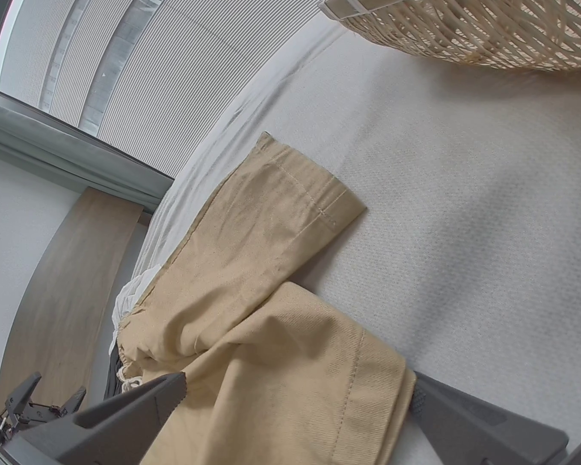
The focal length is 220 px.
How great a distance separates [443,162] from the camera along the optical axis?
92mm

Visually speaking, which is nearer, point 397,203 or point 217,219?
point 397,203

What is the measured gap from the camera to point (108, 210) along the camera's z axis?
1080 millimetres

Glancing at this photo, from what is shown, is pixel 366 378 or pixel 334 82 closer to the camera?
pixel 366 378

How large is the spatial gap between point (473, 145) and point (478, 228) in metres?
0.043

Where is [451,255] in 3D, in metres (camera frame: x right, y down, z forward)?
(0.062, 0.007, 0.074)

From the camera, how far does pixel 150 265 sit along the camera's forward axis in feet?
2.015

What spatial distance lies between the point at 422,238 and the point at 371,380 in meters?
0.062

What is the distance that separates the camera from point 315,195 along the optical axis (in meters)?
0.138

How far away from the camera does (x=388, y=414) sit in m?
0.060

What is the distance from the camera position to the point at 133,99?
0.924 meters

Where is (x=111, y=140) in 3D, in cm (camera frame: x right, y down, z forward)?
(-101.0, -56.1, 102.7)

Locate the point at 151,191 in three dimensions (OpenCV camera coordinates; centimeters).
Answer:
(-82.5, -26.5, 120.0)

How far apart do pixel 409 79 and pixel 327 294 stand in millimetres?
160

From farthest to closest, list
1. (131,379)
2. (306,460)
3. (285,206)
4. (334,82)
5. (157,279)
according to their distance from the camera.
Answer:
(157,279)
(131,379)
(334,82)
(285,206)
(306,460)

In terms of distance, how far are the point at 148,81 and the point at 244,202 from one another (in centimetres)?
119.3

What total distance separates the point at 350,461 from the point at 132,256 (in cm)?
139.0

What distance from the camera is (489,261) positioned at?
6.3 centimetres

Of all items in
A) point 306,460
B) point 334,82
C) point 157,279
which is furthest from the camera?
point 157,279

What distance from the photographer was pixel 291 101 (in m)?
0.290

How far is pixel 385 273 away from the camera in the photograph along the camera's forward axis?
93 mm

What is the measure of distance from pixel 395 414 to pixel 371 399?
11mm

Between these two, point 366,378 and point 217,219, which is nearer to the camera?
point 366,378
